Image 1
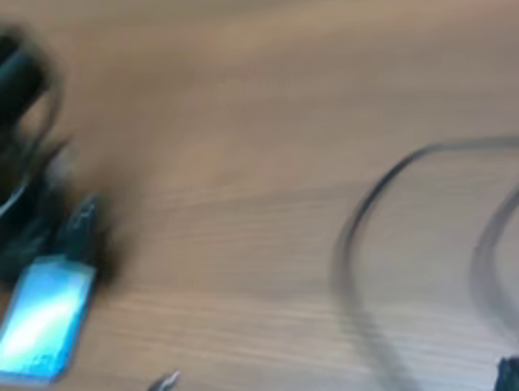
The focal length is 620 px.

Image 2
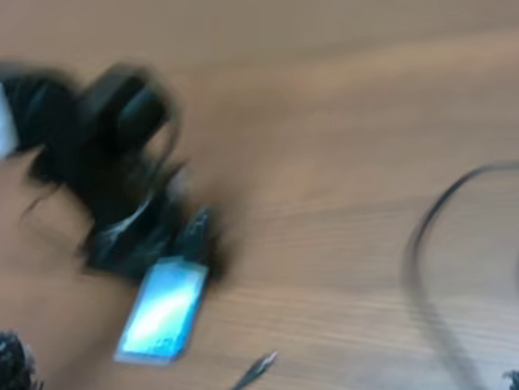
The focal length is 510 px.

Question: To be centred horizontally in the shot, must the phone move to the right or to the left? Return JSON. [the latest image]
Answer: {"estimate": "right"}

